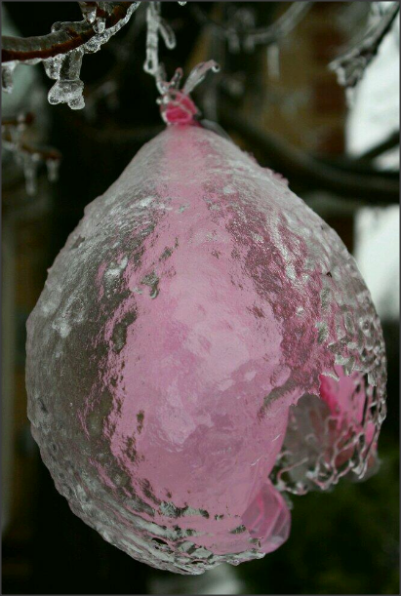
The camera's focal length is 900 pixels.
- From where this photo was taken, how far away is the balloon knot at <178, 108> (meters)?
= 0.524
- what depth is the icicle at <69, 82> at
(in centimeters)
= 42.8
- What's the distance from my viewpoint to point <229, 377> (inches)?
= 16.8
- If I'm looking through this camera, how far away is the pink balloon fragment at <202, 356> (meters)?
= 0.424
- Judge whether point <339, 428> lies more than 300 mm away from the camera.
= yes
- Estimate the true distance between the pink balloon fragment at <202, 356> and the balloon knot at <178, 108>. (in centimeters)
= 17.1
